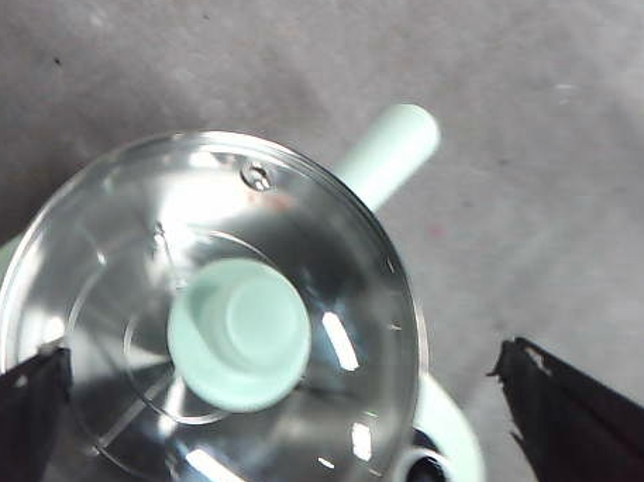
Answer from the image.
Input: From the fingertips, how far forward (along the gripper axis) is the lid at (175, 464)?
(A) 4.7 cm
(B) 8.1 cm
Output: (B) 8.1 cm
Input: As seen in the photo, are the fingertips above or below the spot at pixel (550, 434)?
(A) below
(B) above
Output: (B) above
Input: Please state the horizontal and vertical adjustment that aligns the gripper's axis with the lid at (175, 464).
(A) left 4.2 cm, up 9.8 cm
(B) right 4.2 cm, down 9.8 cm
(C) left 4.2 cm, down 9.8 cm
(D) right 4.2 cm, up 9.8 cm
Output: (C) left 4.2 cm, down 9.8 cm
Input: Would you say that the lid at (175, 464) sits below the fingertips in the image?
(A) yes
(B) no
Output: (A) yes
